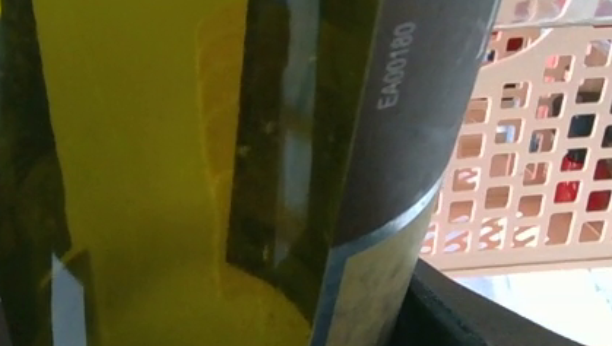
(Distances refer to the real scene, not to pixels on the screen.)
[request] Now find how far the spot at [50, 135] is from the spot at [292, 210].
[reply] 2.7 cm.
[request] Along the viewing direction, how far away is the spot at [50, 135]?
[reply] 6.2 cm.
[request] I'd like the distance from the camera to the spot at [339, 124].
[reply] 6.8 cm.
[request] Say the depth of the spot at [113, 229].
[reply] 6.8 cm.
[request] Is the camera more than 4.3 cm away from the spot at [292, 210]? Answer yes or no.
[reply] Yes.
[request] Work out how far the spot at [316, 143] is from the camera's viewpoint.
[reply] 6.8 cm.
